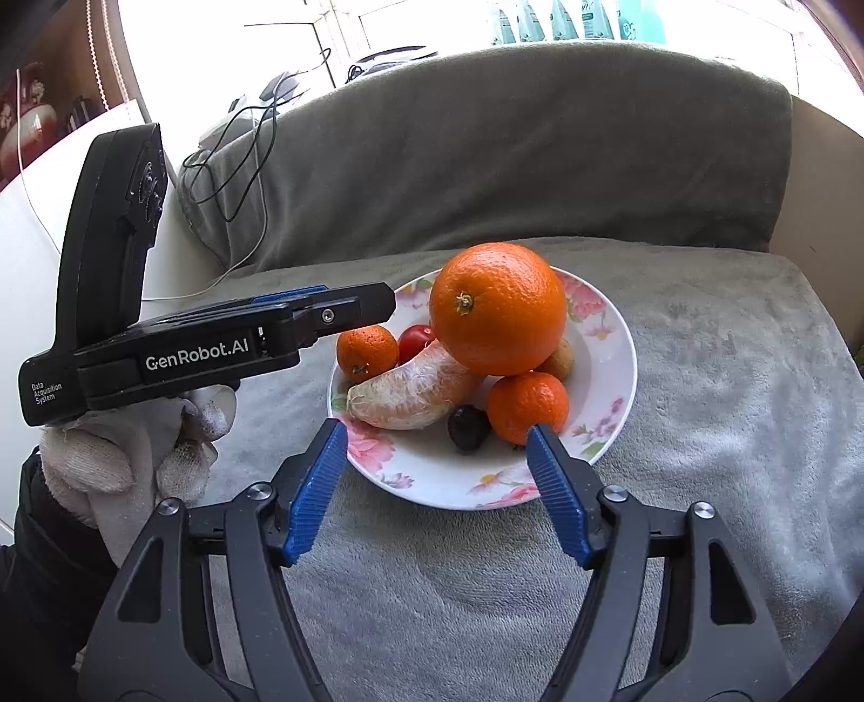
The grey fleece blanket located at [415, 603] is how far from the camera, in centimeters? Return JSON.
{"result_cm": 11.9}
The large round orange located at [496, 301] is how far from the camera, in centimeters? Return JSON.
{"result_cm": 12.7}
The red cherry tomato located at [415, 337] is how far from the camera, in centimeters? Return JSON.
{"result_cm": 20.6}
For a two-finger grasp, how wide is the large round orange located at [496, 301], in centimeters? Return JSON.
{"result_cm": 6.1}
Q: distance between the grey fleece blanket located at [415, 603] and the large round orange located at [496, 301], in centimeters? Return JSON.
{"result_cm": 14.2}
